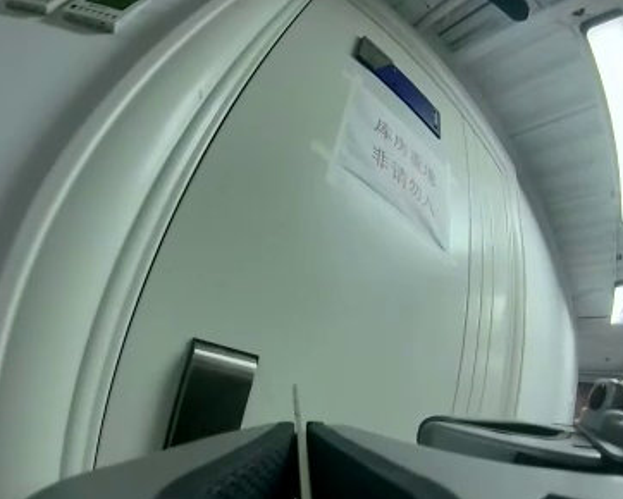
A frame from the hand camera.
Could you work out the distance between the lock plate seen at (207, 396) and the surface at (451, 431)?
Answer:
19.8 cm
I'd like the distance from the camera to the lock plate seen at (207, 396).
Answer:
19.9 cm
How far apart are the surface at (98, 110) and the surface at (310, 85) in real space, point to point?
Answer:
30.8 cm
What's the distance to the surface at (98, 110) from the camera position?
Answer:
18.9 cm
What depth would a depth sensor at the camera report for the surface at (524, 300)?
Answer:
74.3 cm
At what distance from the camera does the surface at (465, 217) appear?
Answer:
60.4 cm
